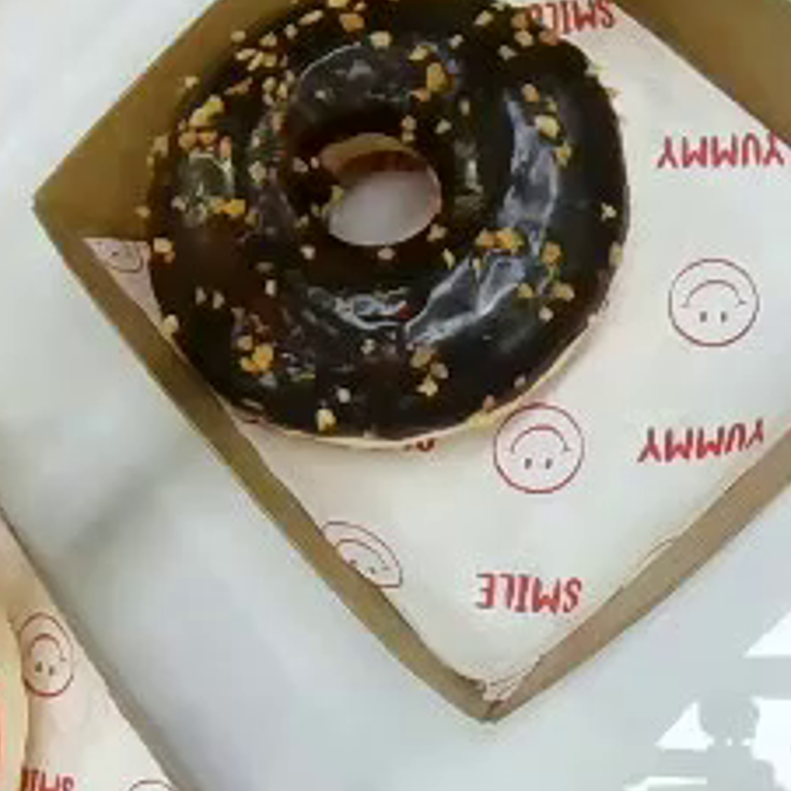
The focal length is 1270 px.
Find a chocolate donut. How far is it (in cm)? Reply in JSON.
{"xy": [341, 341], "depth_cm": 22.6}
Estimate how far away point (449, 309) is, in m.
0.223
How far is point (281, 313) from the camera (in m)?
0.227
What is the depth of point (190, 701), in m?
0.255
